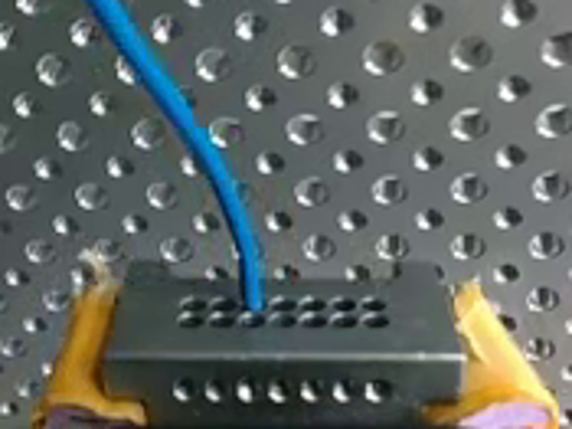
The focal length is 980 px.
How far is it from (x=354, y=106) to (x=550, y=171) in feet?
0.172

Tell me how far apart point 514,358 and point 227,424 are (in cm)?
3.5

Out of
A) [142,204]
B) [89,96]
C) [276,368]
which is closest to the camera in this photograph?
[276,368]

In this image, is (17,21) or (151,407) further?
(17,21)

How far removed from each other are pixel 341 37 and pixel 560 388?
0.135 meters

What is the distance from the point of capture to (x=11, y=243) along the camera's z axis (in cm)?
28.1

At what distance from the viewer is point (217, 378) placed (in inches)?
4.42

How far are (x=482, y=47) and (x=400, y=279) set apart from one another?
0.385 feet

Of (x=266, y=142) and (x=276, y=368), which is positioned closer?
(x=276, y=368)

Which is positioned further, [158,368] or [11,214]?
[11,214]

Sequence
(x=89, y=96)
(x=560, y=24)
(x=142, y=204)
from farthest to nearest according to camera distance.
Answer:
(x=142, y=204) > (x=89, y=96) > (x=560, y=24)

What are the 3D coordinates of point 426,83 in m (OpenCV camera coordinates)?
(0.034, -0.032, 0.238)

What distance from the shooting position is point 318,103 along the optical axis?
239 millimetres

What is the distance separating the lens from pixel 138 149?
0.253 m

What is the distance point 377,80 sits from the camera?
0.234 meters

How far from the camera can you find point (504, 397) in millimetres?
113

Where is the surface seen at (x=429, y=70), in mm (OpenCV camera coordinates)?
(34, -34, 231)

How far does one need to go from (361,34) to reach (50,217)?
0.342 feet

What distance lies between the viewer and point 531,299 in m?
0.279

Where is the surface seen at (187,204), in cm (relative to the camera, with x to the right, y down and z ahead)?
(-2.6, -0.3, 26.4)

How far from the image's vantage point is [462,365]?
112 millimetres

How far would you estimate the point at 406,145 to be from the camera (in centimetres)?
24.5

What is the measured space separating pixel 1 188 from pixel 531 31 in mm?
144
